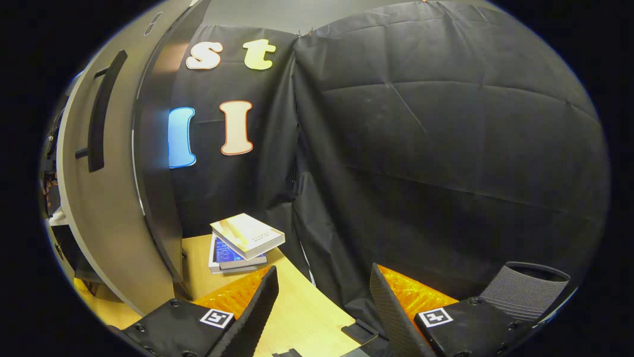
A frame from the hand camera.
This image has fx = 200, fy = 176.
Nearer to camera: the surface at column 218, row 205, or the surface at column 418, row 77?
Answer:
the surface at column 418, row 77
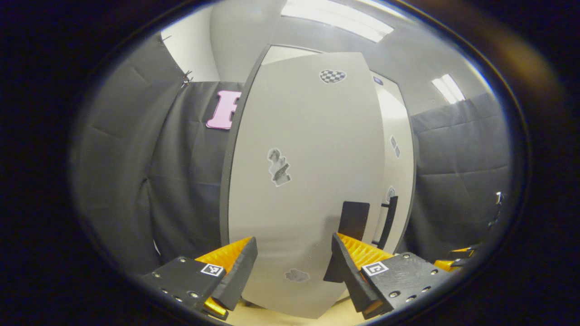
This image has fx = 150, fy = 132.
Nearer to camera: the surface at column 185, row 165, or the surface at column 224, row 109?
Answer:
the surface at column 185, row 165
